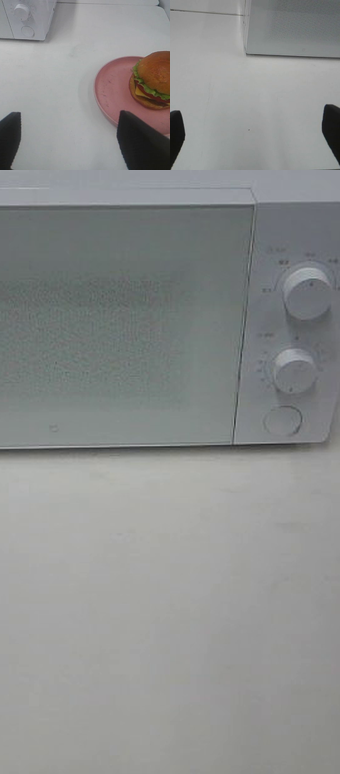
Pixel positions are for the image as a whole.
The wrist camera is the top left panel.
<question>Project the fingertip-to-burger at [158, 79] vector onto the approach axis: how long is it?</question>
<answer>about 20.0cm</answer>
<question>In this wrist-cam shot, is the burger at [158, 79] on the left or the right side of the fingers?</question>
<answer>right</answer>
